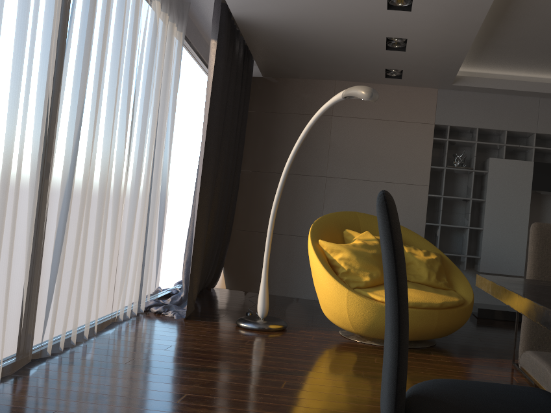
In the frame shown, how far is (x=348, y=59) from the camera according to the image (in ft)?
18.4

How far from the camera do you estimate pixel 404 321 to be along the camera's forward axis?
3.81 feet

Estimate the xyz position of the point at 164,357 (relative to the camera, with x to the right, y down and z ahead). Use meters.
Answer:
(-0.64, 0.89, 3.48)

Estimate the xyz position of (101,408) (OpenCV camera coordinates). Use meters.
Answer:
(-0.73, 0.86, 2.57)

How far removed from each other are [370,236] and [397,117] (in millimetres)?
2141

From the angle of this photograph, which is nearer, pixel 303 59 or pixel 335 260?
pixel 335 260

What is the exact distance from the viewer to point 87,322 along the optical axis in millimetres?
3720

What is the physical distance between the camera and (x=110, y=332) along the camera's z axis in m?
4.05

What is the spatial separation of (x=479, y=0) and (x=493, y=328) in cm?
315

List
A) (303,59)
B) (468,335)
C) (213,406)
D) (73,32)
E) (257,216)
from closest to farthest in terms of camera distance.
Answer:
(213,406) < (73,32) < (468,335) < (303,59) < (257,216)

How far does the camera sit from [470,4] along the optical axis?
3862 mm

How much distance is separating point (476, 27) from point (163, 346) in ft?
10.6

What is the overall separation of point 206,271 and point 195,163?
137 cm

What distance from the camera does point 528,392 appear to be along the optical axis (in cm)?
141

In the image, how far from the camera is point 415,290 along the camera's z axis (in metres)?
4.26

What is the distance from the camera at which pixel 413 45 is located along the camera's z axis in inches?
193

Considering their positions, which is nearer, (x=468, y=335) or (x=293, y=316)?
(x=468, y=335)

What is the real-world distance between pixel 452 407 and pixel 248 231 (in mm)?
5734

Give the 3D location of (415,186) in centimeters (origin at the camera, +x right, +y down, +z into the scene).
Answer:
(156, -23, 624)

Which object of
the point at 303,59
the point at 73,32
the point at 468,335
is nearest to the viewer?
the point at 73,32

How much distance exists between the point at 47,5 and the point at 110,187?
4.26 ft

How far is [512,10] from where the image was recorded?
4.28 m

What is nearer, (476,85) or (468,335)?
(468,335)
